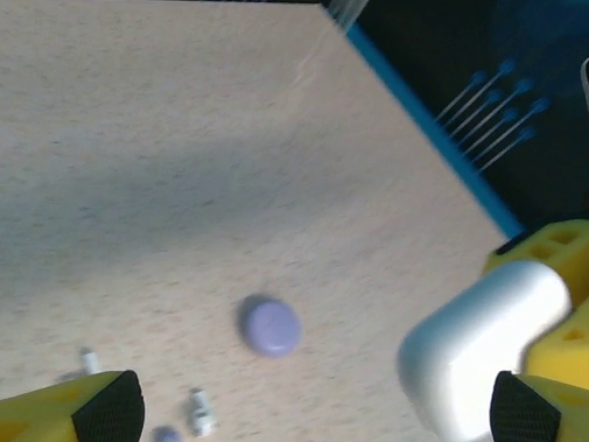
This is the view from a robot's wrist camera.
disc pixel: x=272, y=327
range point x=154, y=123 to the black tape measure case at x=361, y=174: No black tape measure case in view.
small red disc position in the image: Small red disc not visible.
